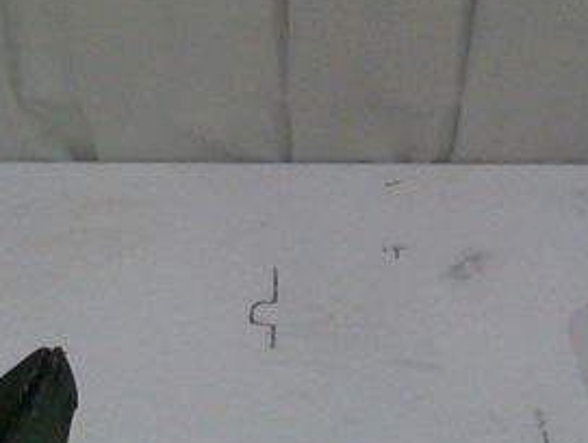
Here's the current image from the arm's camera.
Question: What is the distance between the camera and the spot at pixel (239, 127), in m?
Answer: 0.611

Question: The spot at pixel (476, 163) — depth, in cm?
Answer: 63.0

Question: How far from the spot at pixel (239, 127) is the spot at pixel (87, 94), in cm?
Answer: 10.6

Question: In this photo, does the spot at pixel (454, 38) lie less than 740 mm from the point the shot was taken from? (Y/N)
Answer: Y

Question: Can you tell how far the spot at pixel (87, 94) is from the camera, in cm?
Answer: 59.6

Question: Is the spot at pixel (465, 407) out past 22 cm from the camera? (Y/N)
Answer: Y

